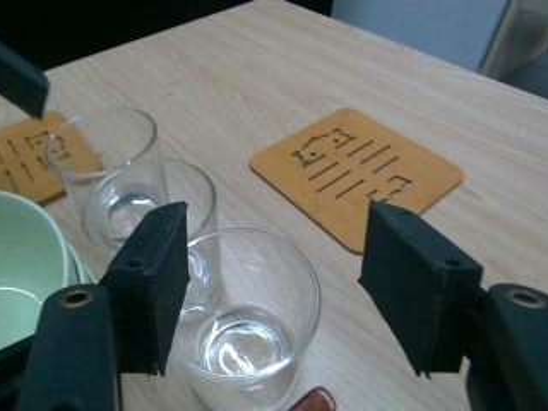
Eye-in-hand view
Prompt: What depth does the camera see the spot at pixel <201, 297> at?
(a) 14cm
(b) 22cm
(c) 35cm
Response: (b)

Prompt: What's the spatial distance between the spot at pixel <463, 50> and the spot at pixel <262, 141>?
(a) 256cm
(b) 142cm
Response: (b)

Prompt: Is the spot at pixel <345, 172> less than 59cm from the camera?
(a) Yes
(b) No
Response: (a)

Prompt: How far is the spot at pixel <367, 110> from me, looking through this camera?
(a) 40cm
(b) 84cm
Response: (a)

